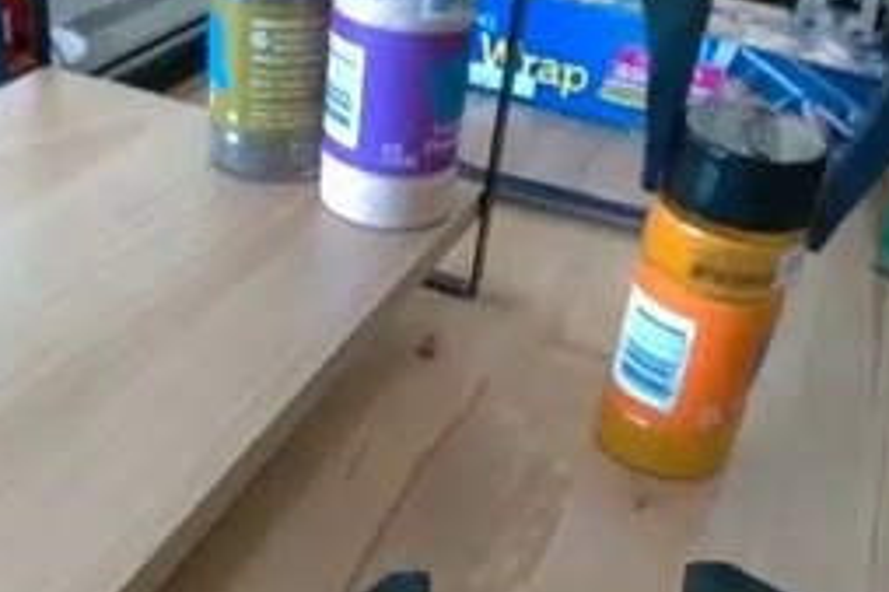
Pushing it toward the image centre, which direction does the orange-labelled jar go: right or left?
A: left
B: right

A

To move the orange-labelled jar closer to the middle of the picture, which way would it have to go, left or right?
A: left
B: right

A

